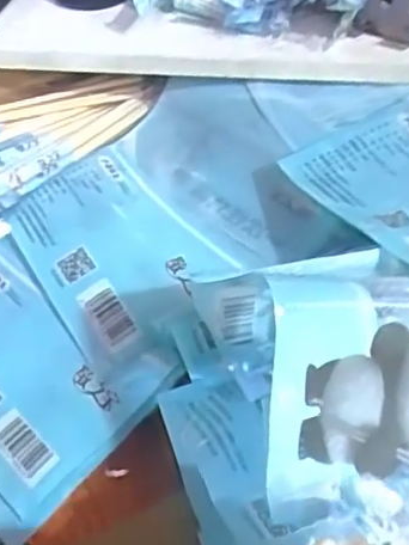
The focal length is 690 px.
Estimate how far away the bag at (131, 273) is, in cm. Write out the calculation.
Endpoints: (24, 197), (166, 341)
Physical span ~ 14.9 cm
Span in pixels = sqrt((166 - 24)**2 + (341 - 197)**2) = 202 px
Depth = focal length * physical span / span in pixels = 690 * 14.9 / 202 = 50.9 cm
